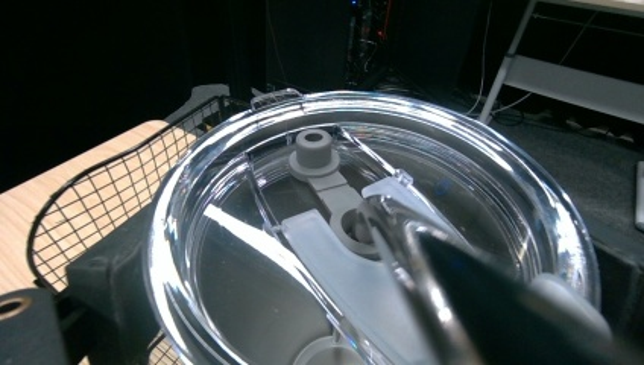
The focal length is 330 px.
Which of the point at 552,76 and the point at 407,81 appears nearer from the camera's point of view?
the point at 552,76

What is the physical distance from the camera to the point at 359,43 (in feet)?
5.717

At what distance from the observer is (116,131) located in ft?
4.145

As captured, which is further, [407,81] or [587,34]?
[407,81]

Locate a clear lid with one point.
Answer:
[365,189]

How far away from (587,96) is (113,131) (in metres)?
2.046

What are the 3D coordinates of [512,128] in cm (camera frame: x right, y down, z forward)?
(104.2, -29.2, 179.0)

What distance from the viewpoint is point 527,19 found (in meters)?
1.401

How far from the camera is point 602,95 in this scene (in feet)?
4.873

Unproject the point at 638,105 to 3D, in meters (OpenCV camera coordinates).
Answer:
(1.395, -0.336, 1.445)

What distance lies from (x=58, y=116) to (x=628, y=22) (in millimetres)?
2172

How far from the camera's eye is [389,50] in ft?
6.185

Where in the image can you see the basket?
[91, 189]

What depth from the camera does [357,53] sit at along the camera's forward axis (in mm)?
1770

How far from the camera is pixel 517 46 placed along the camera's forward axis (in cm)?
148.9

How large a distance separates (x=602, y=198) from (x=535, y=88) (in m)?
0.576

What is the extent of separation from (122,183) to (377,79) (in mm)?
1632

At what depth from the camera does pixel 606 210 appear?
1366 mm

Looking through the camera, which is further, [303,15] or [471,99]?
[471,99]
